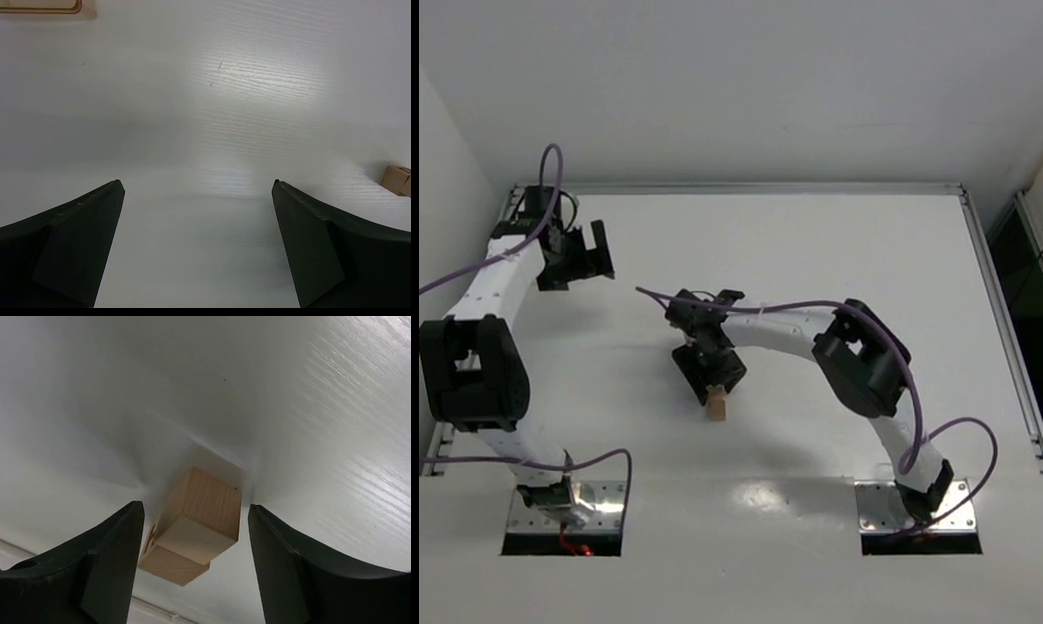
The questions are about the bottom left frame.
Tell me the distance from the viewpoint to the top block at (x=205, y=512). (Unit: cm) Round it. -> 13 centimetres
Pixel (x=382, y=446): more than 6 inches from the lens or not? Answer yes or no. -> No
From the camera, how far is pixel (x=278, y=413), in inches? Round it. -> 5 inches
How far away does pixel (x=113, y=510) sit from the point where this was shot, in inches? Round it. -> 7 inches
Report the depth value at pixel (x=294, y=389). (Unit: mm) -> 109 millimetres
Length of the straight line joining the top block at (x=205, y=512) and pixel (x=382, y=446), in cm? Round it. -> 8 centimetres
